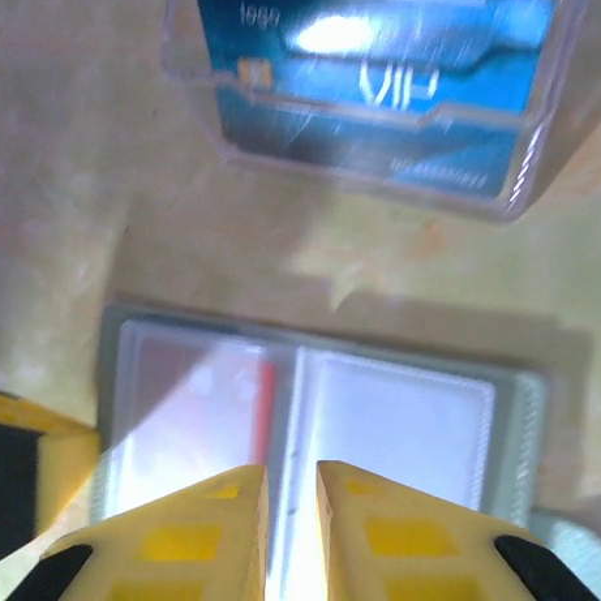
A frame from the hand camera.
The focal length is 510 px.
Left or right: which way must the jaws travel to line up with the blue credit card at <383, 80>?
right
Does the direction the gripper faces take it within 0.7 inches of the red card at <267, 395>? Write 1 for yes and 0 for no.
0
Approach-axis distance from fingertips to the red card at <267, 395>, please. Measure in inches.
2.9 inches
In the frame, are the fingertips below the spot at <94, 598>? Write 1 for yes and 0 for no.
0
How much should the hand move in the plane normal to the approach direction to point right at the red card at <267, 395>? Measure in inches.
left by 0.3 inches, down by 1.3 inches
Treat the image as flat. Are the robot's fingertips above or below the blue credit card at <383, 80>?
below
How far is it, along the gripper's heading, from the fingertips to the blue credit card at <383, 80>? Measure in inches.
3.0 inches
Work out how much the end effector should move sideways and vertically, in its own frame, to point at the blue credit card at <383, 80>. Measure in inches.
right by 1.0 inches, up by 2.6 inches
